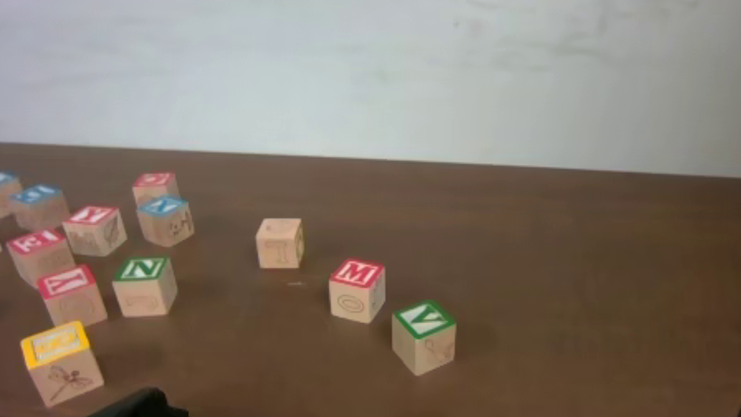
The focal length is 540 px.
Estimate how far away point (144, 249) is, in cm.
45.1
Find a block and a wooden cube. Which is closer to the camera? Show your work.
Block: at (60, 356), depth ~ 29.9 cm
Wooden cube: at (424, 325), depth ~ 33.3 cm
Depths: 29.9 < 33.3
Closer to the camera: block
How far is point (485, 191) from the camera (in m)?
0.570
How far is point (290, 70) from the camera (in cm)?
58.8
